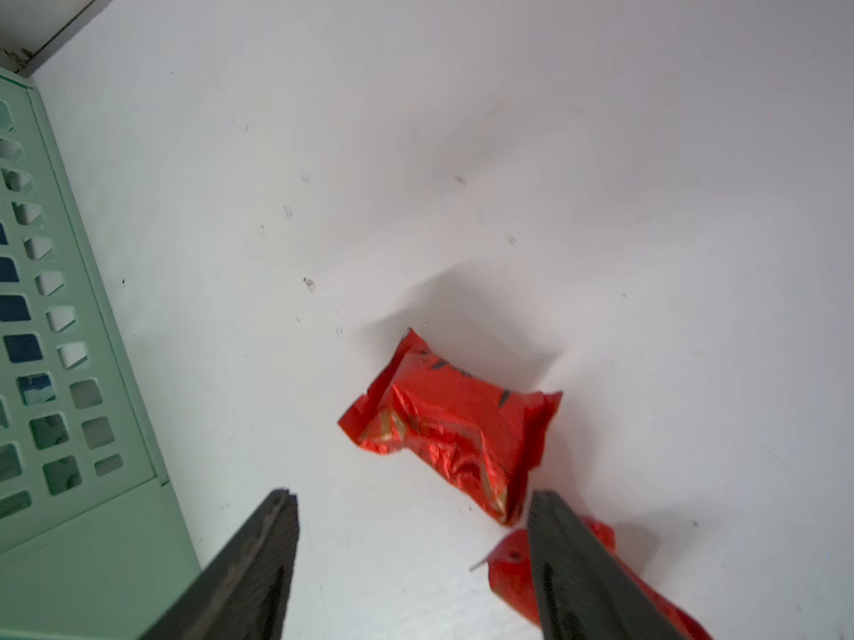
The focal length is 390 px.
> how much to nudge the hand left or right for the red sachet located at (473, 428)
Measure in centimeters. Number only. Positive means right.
2.5
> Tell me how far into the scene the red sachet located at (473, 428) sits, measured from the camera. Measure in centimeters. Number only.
13.7
